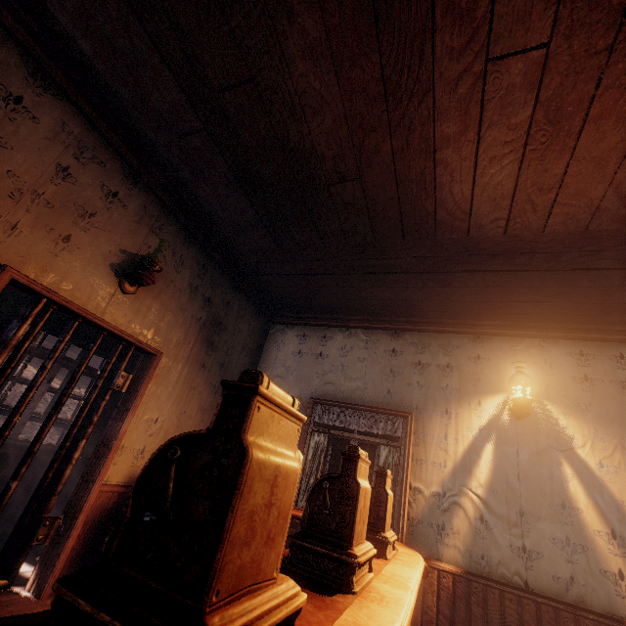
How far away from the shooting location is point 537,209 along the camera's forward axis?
2.86 m

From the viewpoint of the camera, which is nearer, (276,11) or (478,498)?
(276,11)

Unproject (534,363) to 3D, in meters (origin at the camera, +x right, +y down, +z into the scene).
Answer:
(2.99, 0.68, 4.23)

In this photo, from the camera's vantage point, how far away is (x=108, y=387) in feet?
10.3

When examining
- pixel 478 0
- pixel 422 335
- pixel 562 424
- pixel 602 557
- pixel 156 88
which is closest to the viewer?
pixel 478 0

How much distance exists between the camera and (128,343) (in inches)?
132

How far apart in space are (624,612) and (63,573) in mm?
5162

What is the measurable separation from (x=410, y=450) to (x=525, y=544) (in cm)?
143

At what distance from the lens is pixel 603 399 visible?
3789mm

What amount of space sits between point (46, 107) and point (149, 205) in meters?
1.11

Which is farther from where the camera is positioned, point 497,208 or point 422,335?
point 422,335

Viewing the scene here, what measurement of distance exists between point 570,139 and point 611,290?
7.12ft

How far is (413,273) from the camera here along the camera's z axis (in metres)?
4.05

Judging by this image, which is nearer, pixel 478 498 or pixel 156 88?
pixel 156 88

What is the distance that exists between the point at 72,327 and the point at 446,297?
4333mm

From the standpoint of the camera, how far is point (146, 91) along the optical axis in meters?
2.71

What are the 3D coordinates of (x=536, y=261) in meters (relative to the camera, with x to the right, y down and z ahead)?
(2.43, -0.56, 3.41)

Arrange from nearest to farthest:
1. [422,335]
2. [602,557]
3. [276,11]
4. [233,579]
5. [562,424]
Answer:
[233,579]
[276,11]
[602,557]
[562,424]
[422,335]

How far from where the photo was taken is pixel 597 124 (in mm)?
2182

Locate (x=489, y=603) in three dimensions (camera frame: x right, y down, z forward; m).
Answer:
(1.82, 2.98, 3.22)

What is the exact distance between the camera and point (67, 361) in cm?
458

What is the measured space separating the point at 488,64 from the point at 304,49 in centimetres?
122

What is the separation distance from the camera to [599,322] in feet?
13.4
